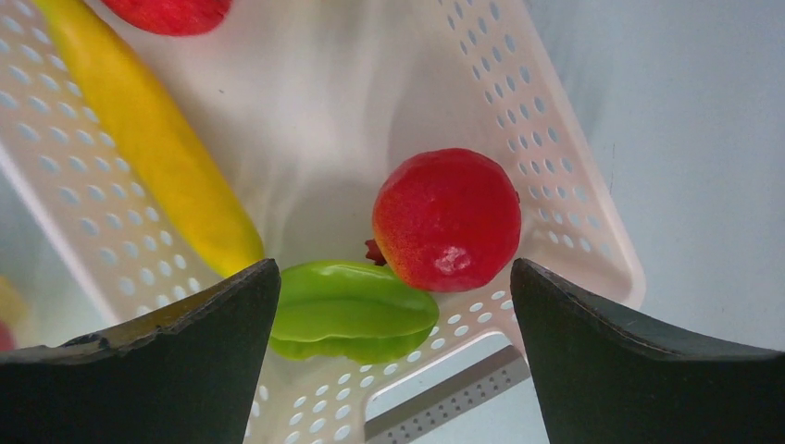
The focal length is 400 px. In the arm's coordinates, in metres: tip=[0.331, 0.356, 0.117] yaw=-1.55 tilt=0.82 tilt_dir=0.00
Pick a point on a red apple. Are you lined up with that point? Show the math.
Red apple: at (447, 220)
Going straight down, the gripper lands at: (392, 254)
Offset right in the image ≈ 0.023 m
Offset up in the image ≈ 0.017 m
Image right, in the arm's axes = (cos(yaw), sin(yaw)) = (cos(-1.55), sin(-1.55)) = (0.021, -1.000)
Image up, in the arm's axes = (-sin(yaw), cos(yaw)) = (1.000, 0.021)
Move = offset right * image right + offset up * image up = 0.023 * (0.021, -1.000) + 0.017 * (1.000, 0.021) = (0.017, -0.023) m
Goal = tip + move = (0.331, 0.356) + (0.017, -0.023) = (0.348, 0.333) m
Length of the move = sqrt(0.017^2 + (-0.023)^2) = 0.029 m
Lined up (within 0.02 m)? 0.029 >= 0.02, so no
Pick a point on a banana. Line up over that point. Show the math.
Banana: at (148, 139)
Going straight down, the gripper lands at: (392, 254)
Offset right in the image ≈ -0.123 m
Offset up in the image ≈ 0.057 m
Image right, in the arm's axes = (cos(yaw), sin(yaw)) = (cos(-1.55), sin(-1.55)) = (0.021, -1.000)
Image up, in the arm's axes = (-sin(yaw), cos(yaw)) = (1.000, 0.021)
Move = offset right * image right + offset up * image up = -0.123 * (0.021, -1.000) + 0.057 * (1.000, 0.021) = (0.054, 0.124) m
Goal = tip + move = (0.331, 0.356) + (0.054, 0.124) = (0.385, 0.480) m
Length of the move = sqrt(0.054^2 + 0.124^2) = 0.135 m
Lined up before moving (within 0.02 m)? 0.135 >= 0.02, so no
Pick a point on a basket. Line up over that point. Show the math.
Basket: at (555, 139)
Going straight down, the gripper lands at: (392, 254)
Offset right in the image ≈ 0.073 m
Offset up in the image ≈ 0.053 m
Image right, in the arm's axes = (cos(yaw), sin(yaw)) = (cos(-1.55), sin(-1.55)) = (0.021, -1.000)
Image up, in the arm's axes = (-sin(yaw), cos(yaw)) = (1.000, 0.021)
Move = offset right * image right + offset up * image up = 0.073 * (0.021, -1.000) + 0.053 * (1.000, 0.021) = (0.055, -0.072) m
Goal = tip + move = (0.331, 0.356) + (0.055, -0.072) = (0.386, 0.284) m
Length of the move = sqrt(0.055^2 + (-0.072)^2) = 0.091 m
Lined up before moving (within 0.02 m)? 0.091 >= 0.02, so no
